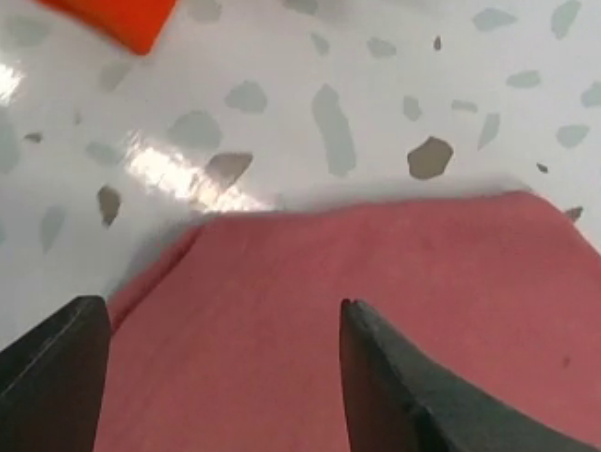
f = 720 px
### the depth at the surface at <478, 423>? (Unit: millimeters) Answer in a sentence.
The surface at <478, 423> appears at a camera distance of 86mm.

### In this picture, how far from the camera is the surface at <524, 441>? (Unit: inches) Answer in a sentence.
Relative to the camera, the surface at <524, 441> sits at a depth of 3in.

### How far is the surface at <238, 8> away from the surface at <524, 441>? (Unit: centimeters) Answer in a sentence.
In the real scene, the surface at <238, 8> and the surface at <524, 441> are separated by 19cm, point to point.

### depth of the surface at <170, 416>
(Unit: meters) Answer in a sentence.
The surface at <170, 416> has a depth from the camera of 0.24m.

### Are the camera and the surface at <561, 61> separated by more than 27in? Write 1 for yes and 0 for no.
0

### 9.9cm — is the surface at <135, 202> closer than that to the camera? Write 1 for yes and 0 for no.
0

